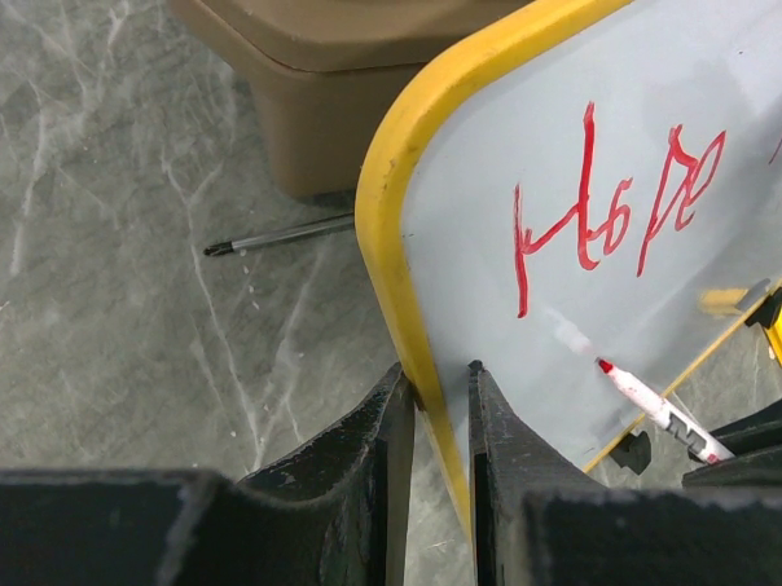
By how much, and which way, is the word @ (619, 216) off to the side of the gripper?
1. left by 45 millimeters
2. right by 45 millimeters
2. right by 45 millimeters
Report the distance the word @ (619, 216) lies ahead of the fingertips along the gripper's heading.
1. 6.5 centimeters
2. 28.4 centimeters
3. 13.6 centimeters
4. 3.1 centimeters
4. 3.1 centimeters
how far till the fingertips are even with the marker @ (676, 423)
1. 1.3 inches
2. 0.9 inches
2. 0.9 inches
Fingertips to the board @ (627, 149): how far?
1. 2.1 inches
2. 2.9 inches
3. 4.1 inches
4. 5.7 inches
2. 2.9 inches
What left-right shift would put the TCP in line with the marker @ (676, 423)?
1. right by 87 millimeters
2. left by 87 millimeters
1. right by 87 millimeters
